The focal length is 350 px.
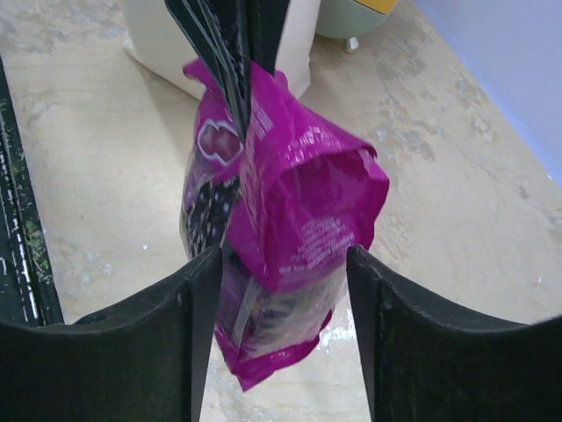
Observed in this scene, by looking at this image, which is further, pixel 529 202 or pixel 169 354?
pixel 529 202

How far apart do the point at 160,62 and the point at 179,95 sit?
53 mm

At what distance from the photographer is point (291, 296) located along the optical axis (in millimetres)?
153

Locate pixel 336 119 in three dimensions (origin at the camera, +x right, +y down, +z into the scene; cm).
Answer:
(7.5, -14.5, 51.9)

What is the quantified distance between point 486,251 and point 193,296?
1.572ft

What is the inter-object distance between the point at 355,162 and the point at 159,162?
1.212ft

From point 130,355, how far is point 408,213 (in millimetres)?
458

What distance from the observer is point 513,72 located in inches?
22.11

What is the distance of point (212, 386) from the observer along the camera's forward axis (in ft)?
1.161

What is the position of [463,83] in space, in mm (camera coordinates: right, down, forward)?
(310, -231, 600)

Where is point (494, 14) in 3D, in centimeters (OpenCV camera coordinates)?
(34.1, -33.0, 55.9)

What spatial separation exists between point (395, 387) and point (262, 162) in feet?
0.256

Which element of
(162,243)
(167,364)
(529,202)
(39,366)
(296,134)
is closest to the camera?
(39,366)

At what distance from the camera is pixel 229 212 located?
165 mm

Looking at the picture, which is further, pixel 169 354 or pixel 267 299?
pixel 267 299

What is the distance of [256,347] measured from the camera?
0.179m

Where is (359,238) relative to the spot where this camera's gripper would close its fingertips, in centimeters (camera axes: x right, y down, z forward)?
(3.3, -0.6, 0.2)

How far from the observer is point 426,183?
0.500 meters

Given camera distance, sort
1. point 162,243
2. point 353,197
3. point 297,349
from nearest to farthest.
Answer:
point 353,197 < point 297,349 < point 162,243

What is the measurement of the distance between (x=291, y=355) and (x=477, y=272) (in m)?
0.358

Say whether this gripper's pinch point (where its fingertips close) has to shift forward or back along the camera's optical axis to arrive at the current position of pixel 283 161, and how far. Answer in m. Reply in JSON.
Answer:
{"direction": "back", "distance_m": 0.040}

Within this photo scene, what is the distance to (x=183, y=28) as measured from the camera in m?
0.159

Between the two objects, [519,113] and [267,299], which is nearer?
[267,299]

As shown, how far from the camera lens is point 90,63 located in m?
0.485

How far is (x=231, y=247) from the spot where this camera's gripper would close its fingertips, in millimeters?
23

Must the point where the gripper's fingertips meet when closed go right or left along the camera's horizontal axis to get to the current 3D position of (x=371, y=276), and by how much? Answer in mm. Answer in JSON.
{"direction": "right", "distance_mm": 27}

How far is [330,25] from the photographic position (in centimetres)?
53.2
